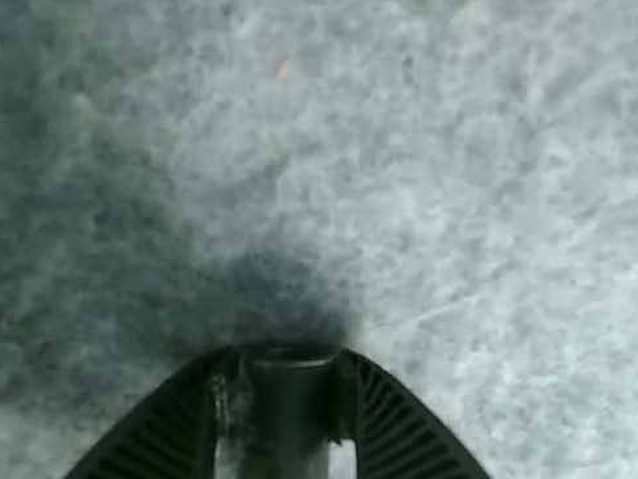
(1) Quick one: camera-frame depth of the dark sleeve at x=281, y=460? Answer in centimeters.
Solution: 10.2cm
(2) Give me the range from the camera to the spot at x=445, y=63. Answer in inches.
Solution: 4.1in
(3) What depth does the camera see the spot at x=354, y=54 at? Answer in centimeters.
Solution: 10.4cm
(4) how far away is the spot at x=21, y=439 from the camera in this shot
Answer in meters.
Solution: 0.114m
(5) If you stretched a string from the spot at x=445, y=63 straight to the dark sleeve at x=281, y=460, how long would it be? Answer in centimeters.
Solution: 7.5cm
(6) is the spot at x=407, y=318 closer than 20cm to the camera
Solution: Yes
